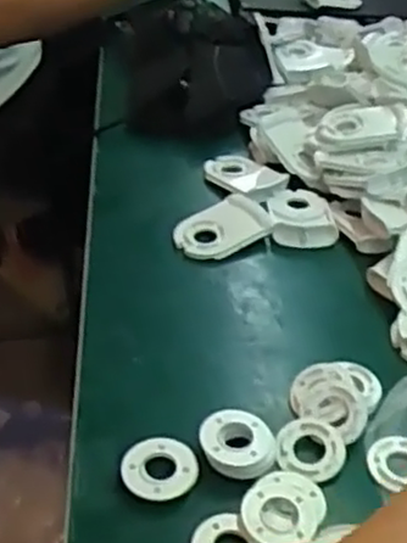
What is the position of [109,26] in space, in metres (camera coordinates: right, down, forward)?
(-0.123, -0.318, 1.044)

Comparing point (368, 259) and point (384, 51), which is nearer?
point (368, 259)

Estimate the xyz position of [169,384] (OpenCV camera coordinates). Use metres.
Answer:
(-0.023, 0.077, 0.567)

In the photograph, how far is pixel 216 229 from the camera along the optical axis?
27.94 inches

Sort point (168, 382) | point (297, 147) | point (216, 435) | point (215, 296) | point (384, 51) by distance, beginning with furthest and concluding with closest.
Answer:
1. point (384, 51)
2. point (297, 147)
3. point (215, 296)
4. point (168, 382)
5. point (216, 435)

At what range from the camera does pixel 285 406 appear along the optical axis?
565 mm

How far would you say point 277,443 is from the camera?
0.53 meters

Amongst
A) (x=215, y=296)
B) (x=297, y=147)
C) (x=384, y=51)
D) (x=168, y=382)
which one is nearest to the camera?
(x=168, y=382)

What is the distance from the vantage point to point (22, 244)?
1.84m

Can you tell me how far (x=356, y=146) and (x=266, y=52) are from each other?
226mm

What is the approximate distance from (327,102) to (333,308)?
0.34 metres

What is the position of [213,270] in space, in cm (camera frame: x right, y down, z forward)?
(0.9, -0.1, 68.6)

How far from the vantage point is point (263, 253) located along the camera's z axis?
28.05 inches

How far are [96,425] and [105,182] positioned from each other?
317 millimetres

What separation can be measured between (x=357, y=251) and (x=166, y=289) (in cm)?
18.0

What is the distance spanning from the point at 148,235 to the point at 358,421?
267 millimetres

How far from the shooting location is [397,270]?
0.66m

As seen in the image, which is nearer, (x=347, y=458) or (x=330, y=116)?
(x=347, y=458)

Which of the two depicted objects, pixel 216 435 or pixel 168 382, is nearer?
pixel 216 435

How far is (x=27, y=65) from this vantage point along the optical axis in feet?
4.35

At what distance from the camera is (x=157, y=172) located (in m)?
0.81

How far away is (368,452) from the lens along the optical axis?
1.770ft

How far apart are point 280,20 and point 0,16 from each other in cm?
37.7
